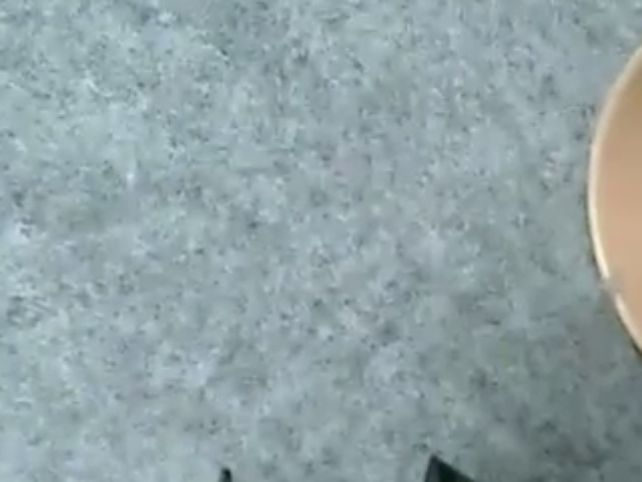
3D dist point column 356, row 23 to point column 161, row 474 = 4.3in
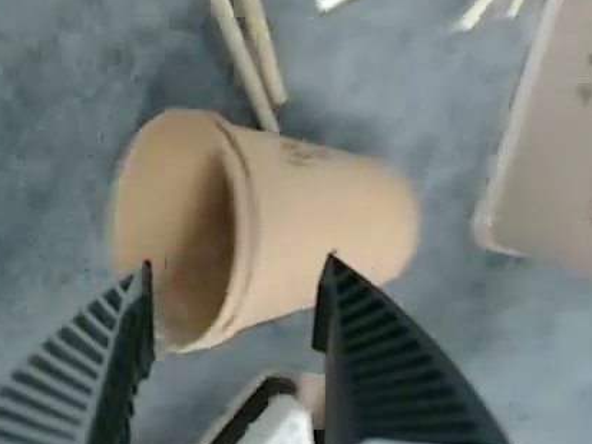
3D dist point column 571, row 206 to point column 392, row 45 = 4.3in
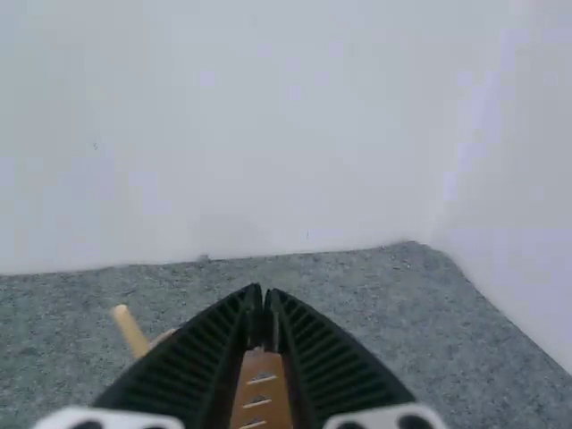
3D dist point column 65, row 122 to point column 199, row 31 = 5.3in
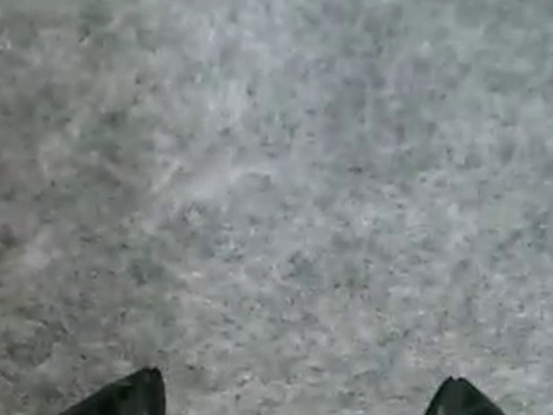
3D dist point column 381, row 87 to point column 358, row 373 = 2.6in
